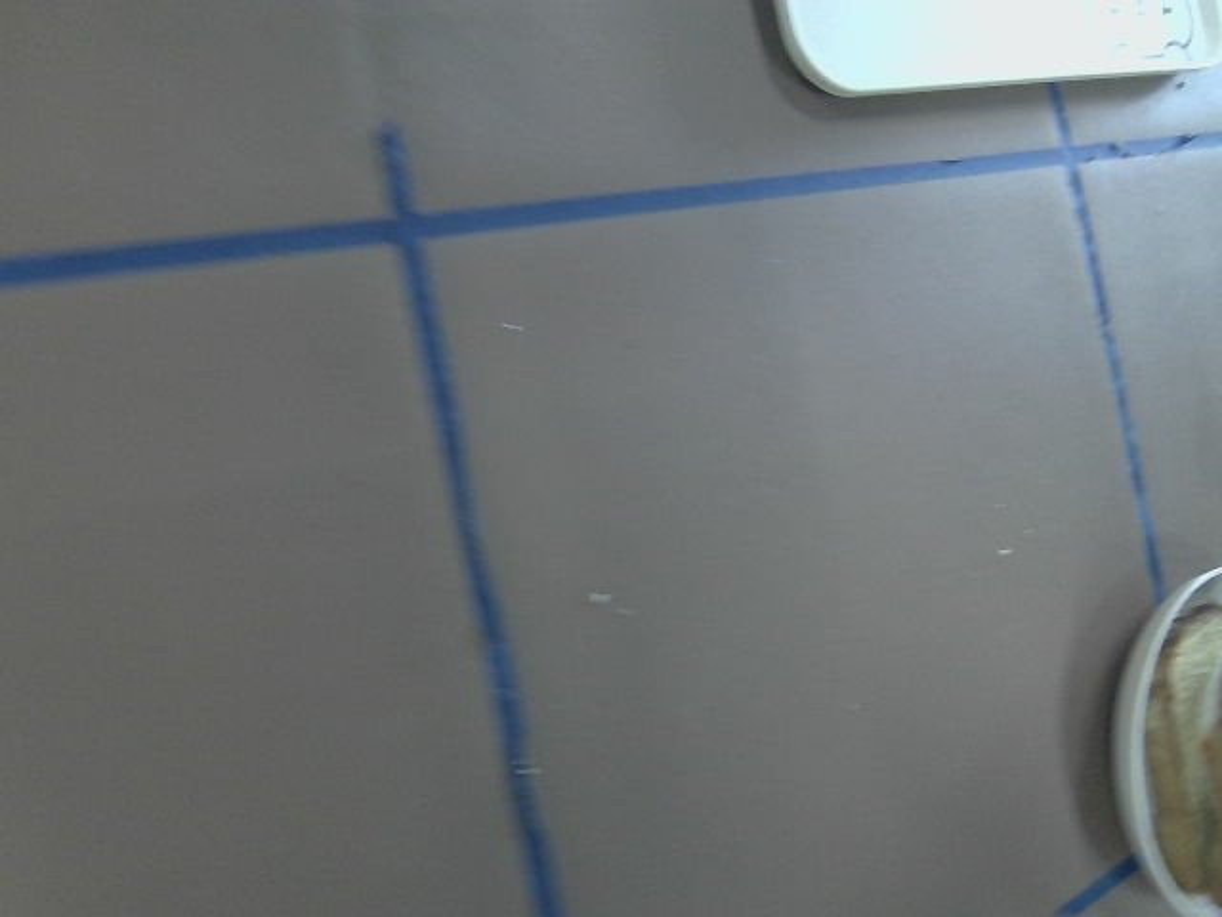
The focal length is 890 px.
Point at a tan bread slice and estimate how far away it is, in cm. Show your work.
Pixel: (1190, 658)
Opposite edges: (1176, 879), (1187, 617)
Size in the image = √((1187 − 1176)² + (879 − 617)²) = 262 px
Actual size ≈ 14.4 cm
Depth = focal length × actual size / size in the image = 890 × 14.4 / 262 = 48.9 cm
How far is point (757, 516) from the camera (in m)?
0.41
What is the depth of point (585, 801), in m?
0.37
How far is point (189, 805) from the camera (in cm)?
30.9
